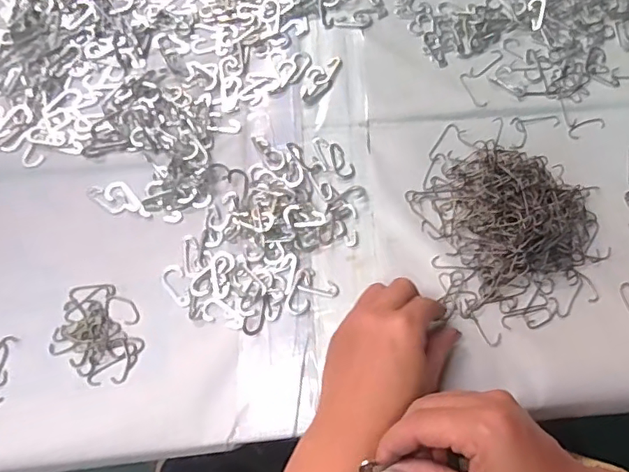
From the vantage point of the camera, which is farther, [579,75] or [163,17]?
[163,17]

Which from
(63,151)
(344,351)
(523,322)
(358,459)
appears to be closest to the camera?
(358,459)

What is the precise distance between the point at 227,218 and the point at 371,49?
0.707 ft

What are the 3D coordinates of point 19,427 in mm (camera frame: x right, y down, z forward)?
(-205, 137, 425)

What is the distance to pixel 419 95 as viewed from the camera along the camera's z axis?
1.610ft

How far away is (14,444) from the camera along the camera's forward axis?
42.2 cm

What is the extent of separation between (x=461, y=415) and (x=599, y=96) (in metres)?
0.35

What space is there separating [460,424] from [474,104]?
309mm

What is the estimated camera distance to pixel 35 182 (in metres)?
0.50

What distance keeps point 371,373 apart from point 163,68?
1.153 ft

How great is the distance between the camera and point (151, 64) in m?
0.53

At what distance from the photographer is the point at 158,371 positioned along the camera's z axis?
16.81 inches

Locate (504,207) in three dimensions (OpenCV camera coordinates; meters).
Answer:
(0.156, -0.023, 0.416)

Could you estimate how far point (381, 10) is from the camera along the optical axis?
1.741ft

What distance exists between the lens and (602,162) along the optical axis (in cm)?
43.8

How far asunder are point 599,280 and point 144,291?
1.197ft

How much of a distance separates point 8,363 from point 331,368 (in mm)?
252

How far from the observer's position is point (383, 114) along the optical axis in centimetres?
48.7

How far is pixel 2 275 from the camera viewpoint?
0.47 metres

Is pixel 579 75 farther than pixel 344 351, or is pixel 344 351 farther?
pixel 579 75

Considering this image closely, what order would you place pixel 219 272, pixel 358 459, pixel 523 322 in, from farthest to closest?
1. pixel 219 272
2. pixel 523 322
3. pixel 358 459

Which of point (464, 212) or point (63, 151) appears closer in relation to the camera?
point (464, 212)

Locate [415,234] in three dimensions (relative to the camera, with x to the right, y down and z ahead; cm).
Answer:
(8.6, -0.1, 43.7)
